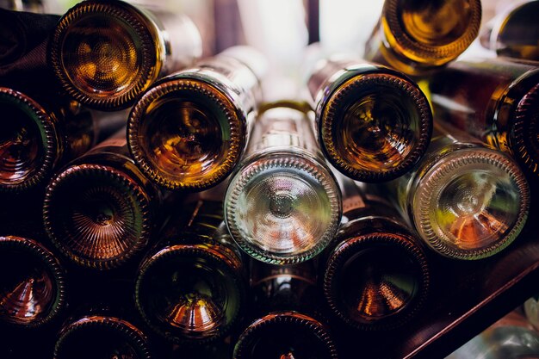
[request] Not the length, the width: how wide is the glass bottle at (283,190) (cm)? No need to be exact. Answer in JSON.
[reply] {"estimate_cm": 8}
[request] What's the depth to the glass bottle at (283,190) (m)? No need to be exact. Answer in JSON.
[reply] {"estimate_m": 0.39}
